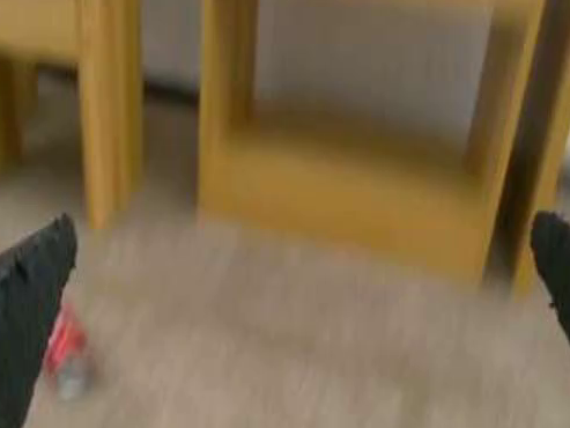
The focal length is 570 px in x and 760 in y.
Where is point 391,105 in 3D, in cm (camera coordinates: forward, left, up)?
(132.7, -24.4, 18.7)

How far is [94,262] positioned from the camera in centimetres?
99.1

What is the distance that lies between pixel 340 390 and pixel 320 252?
0.292 m

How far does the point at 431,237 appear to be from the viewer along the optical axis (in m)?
1.014

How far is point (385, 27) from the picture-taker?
127.2 cm

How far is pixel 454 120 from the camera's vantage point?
131.2 cm

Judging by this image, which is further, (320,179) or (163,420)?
(320,179)

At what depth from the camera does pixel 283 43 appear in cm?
132.4

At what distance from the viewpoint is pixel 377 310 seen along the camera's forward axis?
0.962 meters

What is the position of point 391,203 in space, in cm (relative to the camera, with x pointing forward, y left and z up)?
(101.5, -18.7, 1.4)

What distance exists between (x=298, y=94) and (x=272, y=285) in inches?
19.05

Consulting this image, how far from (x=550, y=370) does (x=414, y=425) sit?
10.35 inches

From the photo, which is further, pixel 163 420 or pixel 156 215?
pixel 156 215

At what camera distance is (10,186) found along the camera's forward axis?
115.6 centimetres

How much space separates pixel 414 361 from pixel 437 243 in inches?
7.92

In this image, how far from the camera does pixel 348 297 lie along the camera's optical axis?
0.981 meters

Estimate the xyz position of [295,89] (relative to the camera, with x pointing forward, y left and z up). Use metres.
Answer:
(1.355, -0.023, 0.221)

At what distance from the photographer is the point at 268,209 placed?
1073mm

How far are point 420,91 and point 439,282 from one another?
40.2cm

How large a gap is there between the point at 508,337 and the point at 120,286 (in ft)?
2.127
